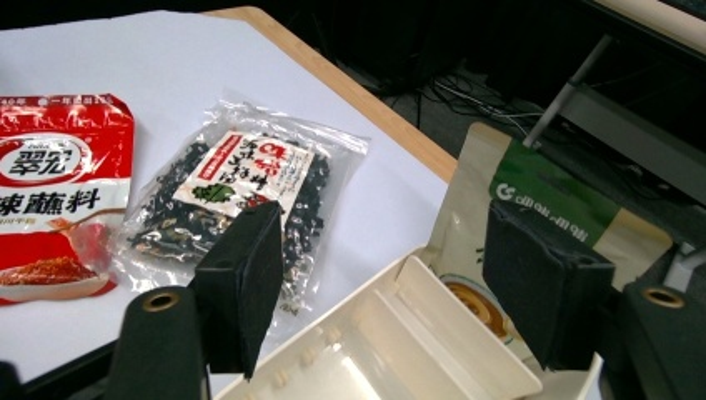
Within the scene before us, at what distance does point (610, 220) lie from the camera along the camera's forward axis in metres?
0.20

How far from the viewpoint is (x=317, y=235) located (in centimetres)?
33.7

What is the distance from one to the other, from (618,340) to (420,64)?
5.926 feet

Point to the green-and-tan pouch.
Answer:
(541, 209)

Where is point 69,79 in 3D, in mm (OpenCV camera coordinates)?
(-334, -143, 423)

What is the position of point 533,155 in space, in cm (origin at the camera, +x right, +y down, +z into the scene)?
(11.1, -2.7, 22.1)

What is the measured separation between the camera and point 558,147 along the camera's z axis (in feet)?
5.98

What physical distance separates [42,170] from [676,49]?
1.22 m

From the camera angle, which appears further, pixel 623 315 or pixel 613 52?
pixel 613 52

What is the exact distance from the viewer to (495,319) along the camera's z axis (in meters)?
0.27

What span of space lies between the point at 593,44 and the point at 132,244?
2.01 m

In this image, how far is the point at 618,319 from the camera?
63mm

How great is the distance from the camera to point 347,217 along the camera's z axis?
1.254 feet

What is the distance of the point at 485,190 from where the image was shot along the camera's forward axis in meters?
0.26

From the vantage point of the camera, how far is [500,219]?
9.0cm

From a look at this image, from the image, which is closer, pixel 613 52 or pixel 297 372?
pixel 297 372

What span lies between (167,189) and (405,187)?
0.25 metres

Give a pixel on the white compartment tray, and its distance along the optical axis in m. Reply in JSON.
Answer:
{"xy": [392, 342], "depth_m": 0.268}

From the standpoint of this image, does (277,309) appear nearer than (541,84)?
Yes
